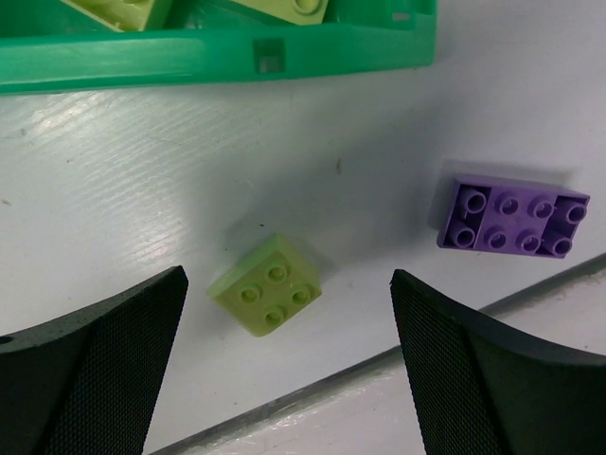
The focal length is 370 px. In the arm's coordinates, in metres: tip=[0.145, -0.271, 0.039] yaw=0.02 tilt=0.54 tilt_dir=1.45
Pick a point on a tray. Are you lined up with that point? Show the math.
Tray: at (189, 58)
Spot straight below the gripper: (285, 257)
Error right in the picture ≈ -0.022 m
Error up in the picture ≈ 0.074 m
Picture right, in the arm's axes = (cos(yaw), sin(yaw)) = (cos(0.02), sin(0.02)) = (1.000, 0.020)
Picture up, in the arm's axes = (-sin(yaw), cos(yaw)) = (-0.020, 1.000)
Move = error right × picture right + error up × picture up = -0.022 × (1.000, 0.020) + 0.074 × (-0.020, 1.000) = (-0.023, 0.074) m
Target = tip + move = (0.145, -0.271) + (-0.023, 0.074) = (0.122, -0.197) m
Distance to move = √((-0.023)² + 0.074²) = 0.077 m
Lined up (within 0.02 m)? 0.077 ≥ 0.02, so no
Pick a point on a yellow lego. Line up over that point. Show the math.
Yellow lego: at (268, 297)
Spot straight below the gripper: (285, 257)
Error right in the picture ≈ -0.008 m
Error up in the picture ≈ -0.019 m
Picture right, in the arm's axes = (cos(yaw), sin(yaw)) = (cos(0.02), sin(0.02)) = (1.000, 0.020)
Picture up, in the arm's axes = (-sin(yaw), cos(yaw)) = (-0.020, 1.000)
Move = error right × picture right + error up × picture up = -0.008 × (1.000, 0.020) + (-0.019) × (-0.020, 1.000) = (-0.008, -0.019) m
Target = tip + move = (0.145, -0.271) + (-0.008, -0.019) = (0.137, -0.290) m
Distance to move = √((-0.008)² + (-0.019)²) = 0.021 m
Lined up before the move (within 0.02 m)? 0.021 ≥ 0.02, so no
